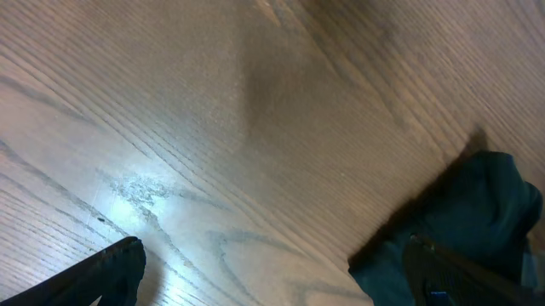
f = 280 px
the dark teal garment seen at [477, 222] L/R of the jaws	Right.
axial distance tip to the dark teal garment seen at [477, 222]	17.9 cm.
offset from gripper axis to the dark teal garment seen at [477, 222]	Right by 23.5 cm, down by 13.9 cm.
